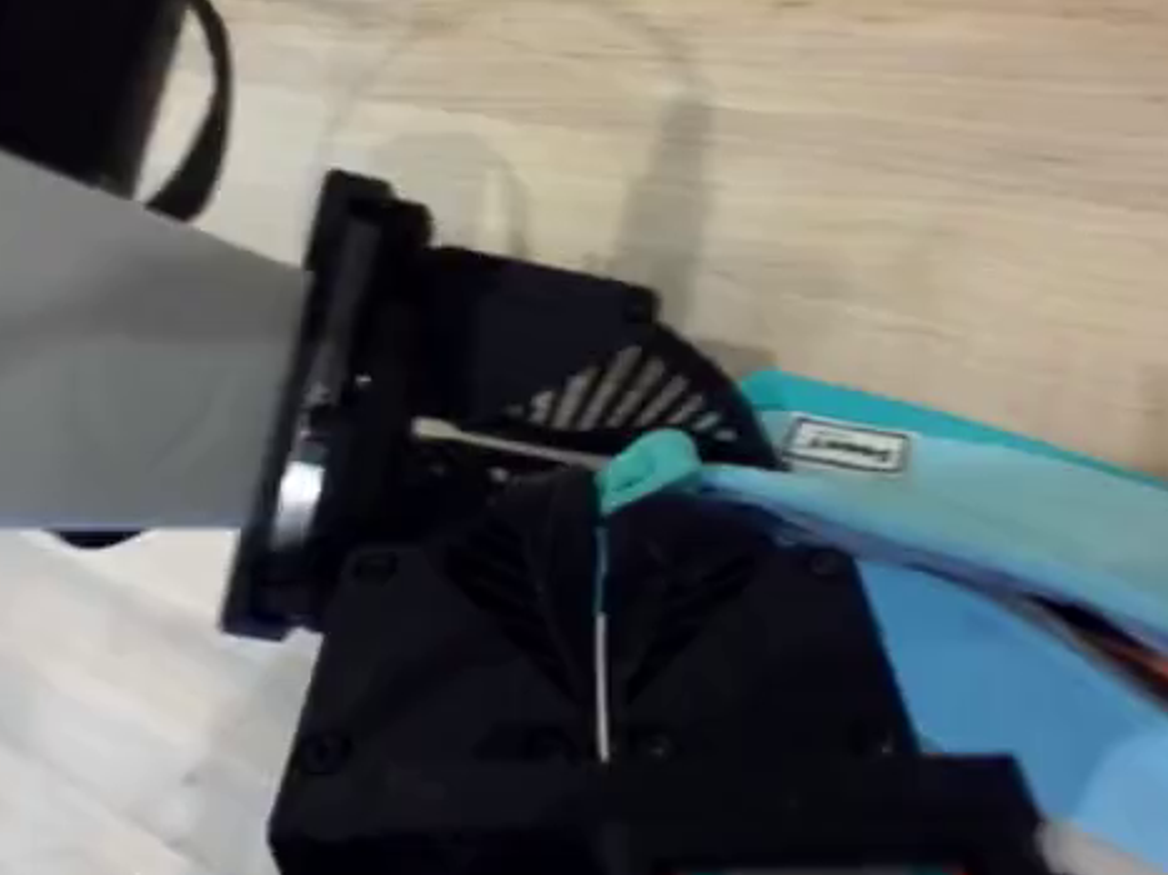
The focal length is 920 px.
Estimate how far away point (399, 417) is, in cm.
19.7
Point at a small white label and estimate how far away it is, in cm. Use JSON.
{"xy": [845, 445], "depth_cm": 25.1}
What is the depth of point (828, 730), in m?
0.12
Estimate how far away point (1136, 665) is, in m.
0.21
